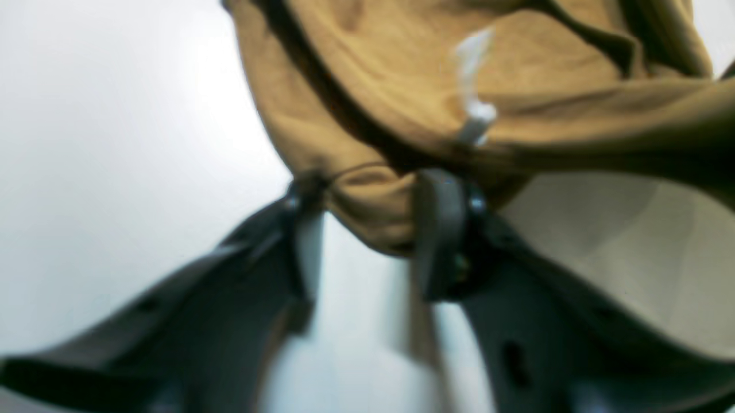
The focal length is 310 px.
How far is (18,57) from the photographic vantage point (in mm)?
96

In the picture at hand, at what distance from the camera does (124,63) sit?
0.347 ft

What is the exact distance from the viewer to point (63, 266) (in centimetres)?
9.0

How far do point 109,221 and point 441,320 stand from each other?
117mm

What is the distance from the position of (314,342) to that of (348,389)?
0.065 ft

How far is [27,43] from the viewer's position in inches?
3.86

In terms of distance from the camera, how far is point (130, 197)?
9.8 cm

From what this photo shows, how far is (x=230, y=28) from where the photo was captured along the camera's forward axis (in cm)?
11.9

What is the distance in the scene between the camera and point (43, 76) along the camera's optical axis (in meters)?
0.098

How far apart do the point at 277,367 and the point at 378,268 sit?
47 mm

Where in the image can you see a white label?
[479, 116]

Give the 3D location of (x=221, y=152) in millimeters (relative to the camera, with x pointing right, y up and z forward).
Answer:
(-53, 20, 109)

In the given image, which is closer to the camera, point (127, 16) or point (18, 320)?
point (18, 320)

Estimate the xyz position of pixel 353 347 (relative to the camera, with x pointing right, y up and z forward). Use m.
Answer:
(-0.007, -0.048, 0.109)

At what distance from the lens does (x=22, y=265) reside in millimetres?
87

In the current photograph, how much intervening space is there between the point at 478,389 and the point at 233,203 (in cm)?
11.2
